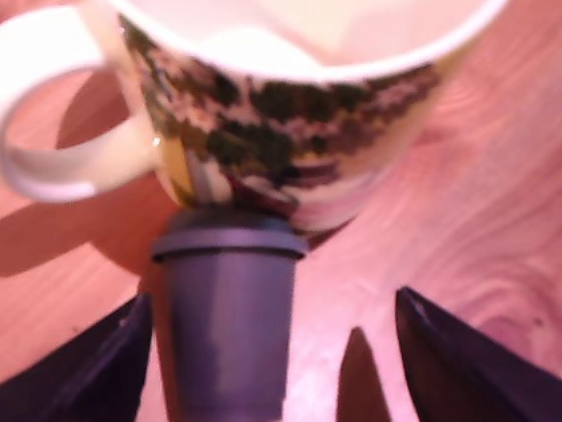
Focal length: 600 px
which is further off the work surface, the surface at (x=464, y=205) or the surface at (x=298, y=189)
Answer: surface at (x=298, y=189)
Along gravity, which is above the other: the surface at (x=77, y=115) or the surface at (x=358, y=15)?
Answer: surface at (x=358, y=15)
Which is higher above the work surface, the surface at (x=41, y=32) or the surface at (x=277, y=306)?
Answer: surface at (x=41, y=32)
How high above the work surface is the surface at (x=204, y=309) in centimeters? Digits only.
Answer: 2.7
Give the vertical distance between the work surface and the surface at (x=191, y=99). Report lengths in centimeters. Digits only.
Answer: 6.6
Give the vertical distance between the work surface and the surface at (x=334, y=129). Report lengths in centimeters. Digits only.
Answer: 6.4
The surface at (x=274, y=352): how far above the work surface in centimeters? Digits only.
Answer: 2.1
